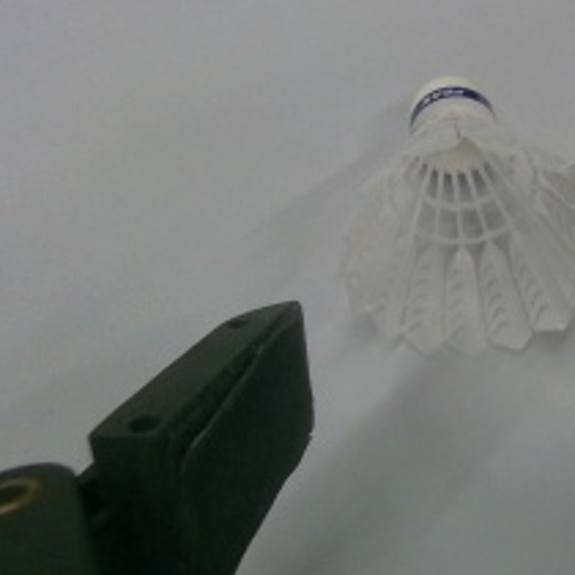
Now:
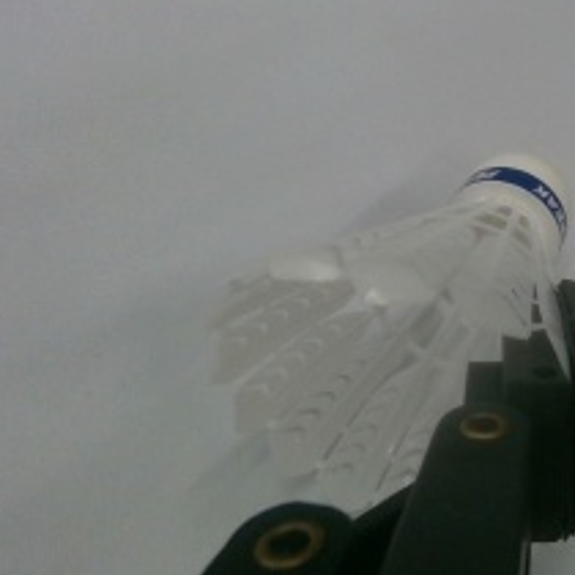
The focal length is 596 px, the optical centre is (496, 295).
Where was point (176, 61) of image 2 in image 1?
[260, 79]
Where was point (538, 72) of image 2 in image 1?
[573, 78]
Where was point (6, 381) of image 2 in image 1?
[131, 335]
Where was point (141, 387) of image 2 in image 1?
hidden
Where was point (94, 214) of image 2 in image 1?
[195, 206]
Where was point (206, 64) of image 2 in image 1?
[284, 80]
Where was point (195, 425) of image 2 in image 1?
hidden
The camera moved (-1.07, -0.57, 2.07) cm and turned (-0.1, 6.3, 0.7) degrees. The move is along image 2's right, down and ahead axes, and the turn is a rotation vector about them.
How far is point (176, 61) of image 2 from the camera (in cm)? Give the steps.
Same point in image 1: (260, 79)
Lens distortion: small
With the camera's turn undone = (260, 79) rotated by (0.1, -6.3, -0.7) degrees = (177, 70)
Shift in y = 70 - 61 = 9 px, too small to triangulate
Estimated depth ≈ 15.3 cm
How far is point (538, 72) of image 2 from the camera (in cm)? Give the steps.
Same point in image 1: (573, 78)
Lens distortion: small
With the camera's turn undone = (573, 78) rotated by (0.1, -6.3, -0.7) degrees = (504, 78)
Shift in x = 504 - 538 = -34 px
Pixels from centre = 504 - 496 = 8 px
Depth = (focal length * move right - pixels from centre * move ahead) / shift = (596 * (-1.07) - 8 * 2.07) / (-34) = (-637.72 - 16.56) / (-34) = -654.28 / (-34) = 19.2 cm
